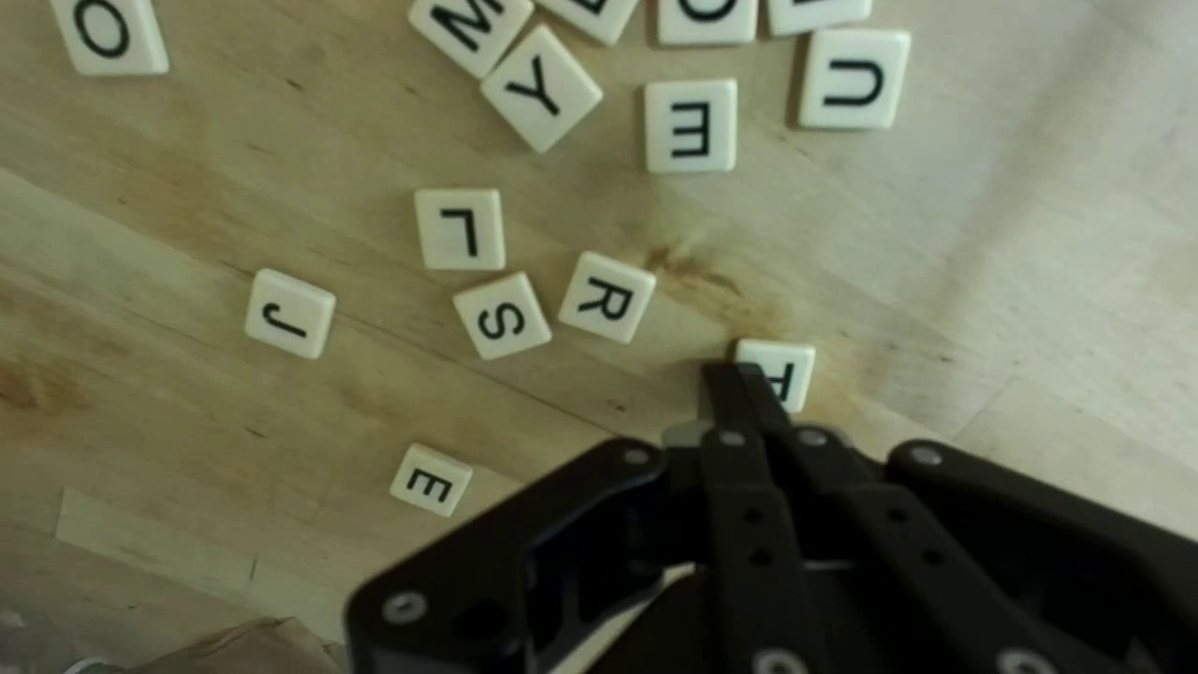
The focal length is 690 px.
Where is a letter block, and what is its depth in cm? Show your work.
Location: (434, 476)
Endpoints: (400, 467), (462, 494)
Size in the image = √((462 - 400)² + (494 - 467)²) = 68 px
Physical size ≈ 1.9 cm
Depth = focal length × physical size / size in the image = 690 × 1.9 / 68 = 19.3 cm
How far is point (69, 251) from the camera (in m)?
0.168
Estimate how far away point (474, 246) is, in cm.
15.7
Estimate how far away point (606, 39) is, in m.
0.136
